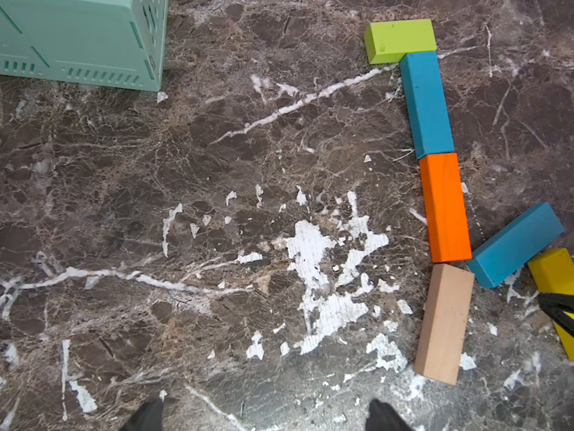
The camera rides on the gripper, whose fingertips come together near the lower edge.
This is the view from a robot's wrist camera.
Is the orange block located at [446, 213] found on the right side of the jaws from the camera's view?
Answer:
yes
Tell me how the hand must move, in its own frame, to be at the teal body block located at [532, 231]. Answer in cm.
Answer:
23.6 cm to the right, then 3.5 cm down, then 19.3 cm forward
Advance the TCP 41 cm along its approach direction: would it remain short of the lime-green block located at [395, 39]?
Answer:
no
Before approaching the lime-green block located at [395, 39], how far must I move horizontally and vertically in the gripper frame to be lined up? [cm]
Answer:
11.9 cm to the right, then 10.6 cm up
